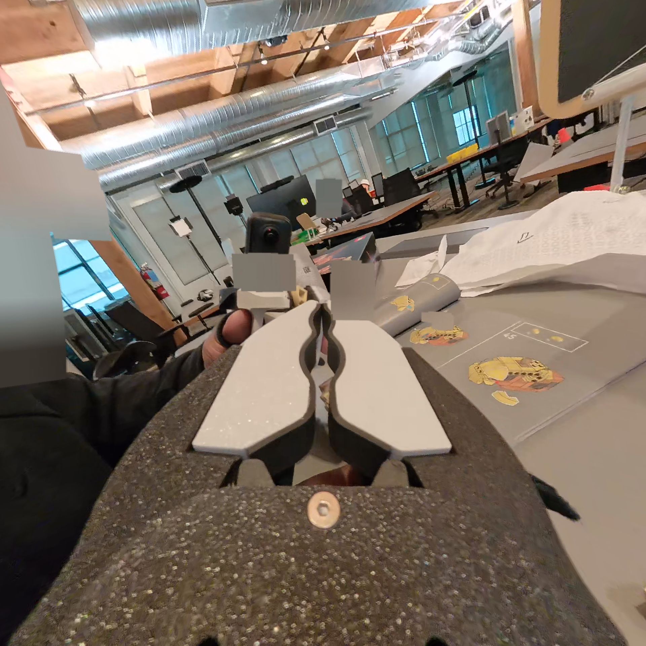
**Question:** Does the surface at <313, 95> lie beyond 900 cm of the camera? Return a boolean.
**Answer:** False

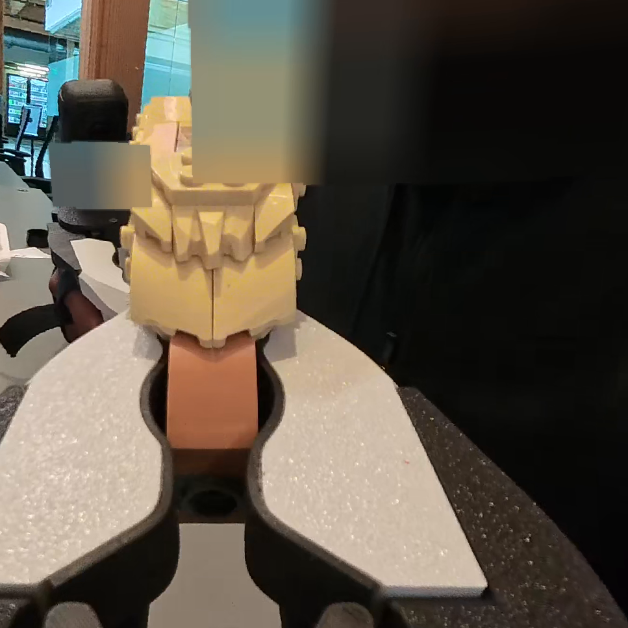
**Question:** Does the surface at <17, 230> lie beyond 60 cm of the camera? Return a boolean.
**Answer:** True

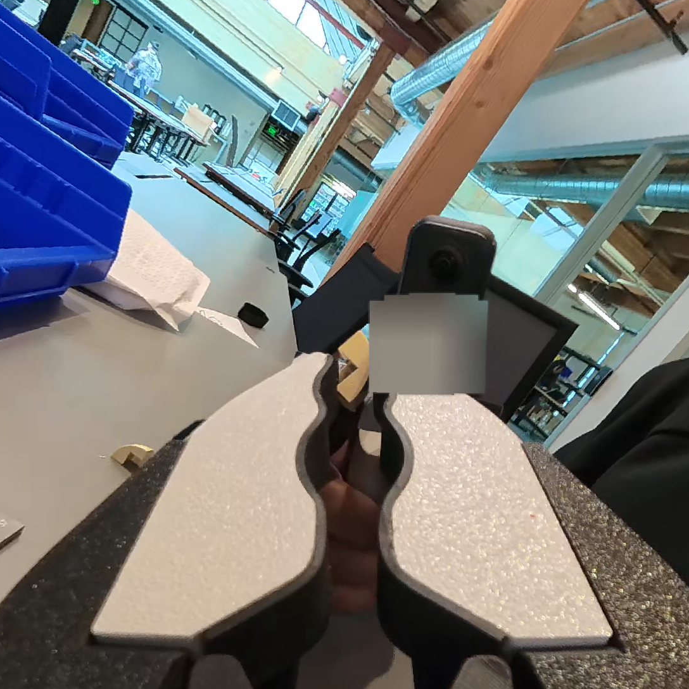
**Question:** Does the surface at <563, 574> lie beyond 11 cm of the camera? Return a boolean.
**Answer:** False

